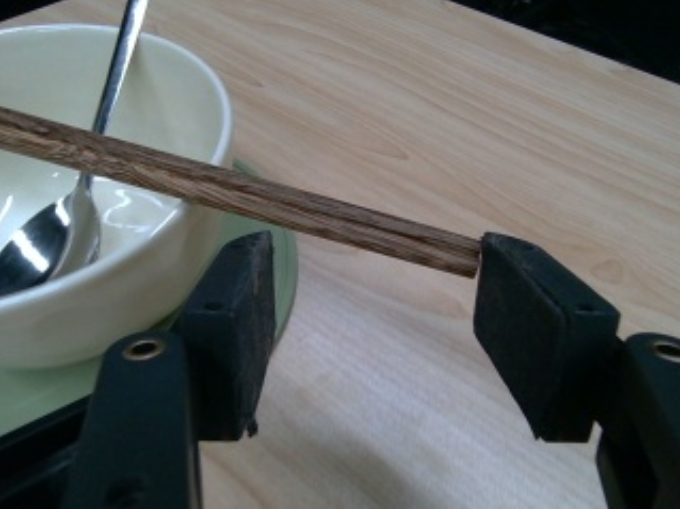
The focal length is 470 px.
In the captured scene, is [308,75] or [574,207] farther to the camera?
[308,75]

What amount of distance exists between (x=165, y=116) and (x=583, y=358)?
0.519 ft

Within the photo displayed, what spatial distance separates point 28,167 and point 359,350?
148 mm

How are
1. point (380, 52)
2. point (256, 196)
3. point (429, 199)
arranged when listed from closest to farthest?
point (256, 196)
point (429, 199)
point (380, 52)

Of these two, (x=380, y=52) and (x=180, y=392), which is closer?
(x=180, y=392)

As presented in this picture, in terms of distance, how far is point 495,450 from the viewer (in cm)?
14.7

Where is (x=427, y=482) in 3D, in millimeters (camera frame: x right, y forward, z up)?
(26, 140, -69)

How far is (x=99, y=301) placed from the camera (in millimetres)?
106

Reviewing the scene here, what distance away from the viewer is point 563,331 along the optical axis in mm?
73

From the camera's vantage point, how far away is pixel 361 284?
0.18 meters

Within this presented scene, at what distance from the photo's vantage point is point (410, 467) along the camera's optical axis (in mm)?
143

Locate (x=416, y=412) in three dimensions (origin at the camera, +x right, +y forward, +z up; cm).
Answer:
(2.5, 15.3, -5.2)

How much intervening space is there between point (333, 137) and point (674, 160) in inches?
7.05

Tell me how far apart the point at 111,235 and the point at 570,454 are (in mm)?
182

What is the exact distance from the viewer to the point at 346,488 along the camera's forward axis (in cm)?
13.8

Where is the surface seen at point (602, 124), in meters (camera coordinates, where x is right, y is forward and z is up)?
(0.146, 0.258, 0.073)

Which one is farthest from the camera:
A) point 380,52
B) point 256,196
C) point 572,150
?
point 380,52

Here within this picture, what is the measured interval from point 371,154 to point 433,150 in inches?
1.28

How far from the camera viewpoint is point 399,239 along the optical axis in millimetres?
95

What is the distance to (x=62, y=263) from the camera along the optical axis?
0.486 ft

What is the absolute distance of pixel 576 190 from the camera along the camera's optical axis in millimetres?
223

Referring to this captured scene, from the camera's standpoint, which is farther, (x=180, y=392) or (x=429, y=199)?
(x=429, y=199)

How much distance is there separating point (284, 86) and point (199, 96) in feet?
0.40
